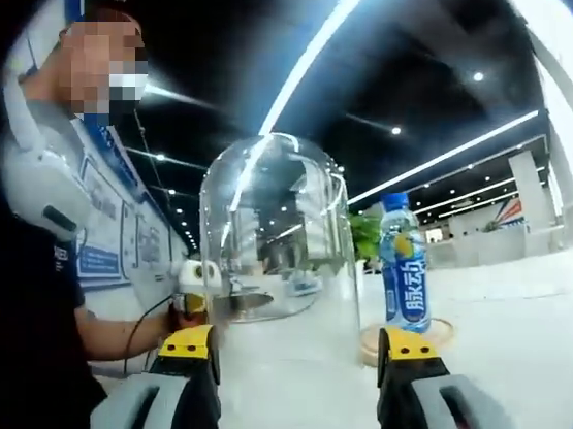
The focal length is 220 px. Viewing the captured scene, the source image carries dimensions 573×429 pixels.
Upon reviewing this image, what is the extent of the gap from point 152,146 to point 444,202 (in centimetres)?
643.0

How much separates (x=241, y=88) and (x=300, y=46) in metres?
0.872

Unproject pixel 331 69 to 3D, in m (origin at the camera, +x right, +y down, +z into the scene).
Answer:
(0.493, -1.678, 2.079)

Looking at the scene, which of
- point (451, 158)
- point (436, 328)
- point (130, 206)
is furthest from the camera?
point (451, 158)

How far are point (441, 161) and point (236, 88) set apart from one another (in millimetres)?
3880

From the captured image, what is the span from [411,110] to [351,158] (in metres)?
1.457

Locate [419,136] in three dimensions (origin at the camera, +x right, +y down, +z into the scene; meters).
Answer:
(2.183, -1.329, 2.987)

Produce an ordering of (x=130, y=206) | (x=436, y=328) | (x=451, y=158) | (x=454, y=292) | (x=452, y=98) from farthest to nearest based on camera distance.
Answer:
(x=451, y=158), (x=130, y=206), (x=452, y=98), (x=454, y=292), (x=436, y=328)

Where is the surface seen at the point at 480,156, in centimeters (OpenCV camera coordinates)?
(394.3, -127.4, 305.1)

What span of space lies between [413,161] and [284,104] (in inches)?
110.64

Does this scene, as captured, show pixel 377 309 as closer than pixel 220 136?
Yes

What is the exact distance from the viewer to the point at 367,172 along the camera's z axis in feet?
13.601

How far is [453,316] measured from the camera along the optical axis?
285 mm

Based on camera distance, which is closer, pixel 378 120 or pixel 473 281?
pixel 473 281

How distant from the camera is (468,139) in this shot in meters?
2.730

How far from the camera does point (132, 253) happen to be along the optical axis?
2.757 metres

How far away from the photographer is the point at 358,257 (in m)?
0.652

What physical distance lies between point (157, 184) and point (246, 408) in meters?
4.771

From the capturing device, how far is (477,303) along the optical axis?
293 mm

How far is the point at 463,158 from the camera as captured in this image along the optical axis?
3.249 metres

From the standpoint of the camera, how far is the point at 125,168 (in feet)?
8.337

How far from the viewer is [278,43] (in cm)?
173.2

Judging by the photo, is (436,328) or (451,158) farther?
(451,158)
